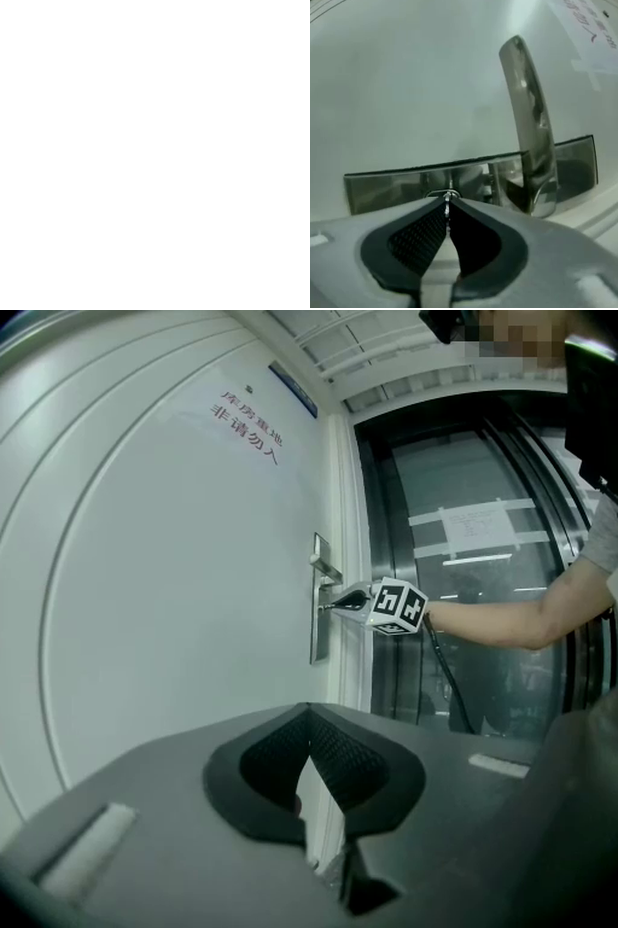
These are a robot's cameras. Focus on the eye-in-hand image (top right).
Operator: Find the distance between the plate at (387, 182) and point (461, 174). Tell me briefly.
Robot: 0.079 m or so.
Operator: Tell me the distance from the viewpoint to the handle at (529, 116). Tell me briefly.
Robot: Maybe 0.082 m.
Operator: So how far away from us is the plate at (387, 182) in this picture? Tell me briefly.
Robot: About 0.129 m.
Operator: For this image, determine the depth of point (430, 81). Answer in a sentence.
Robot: It's about 0.135 m away.
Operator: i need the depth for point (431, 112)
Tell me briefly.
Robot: Roughly 0.135 m.
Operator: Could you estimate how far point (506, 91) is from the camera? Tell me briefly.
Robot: Around 0.138 m.
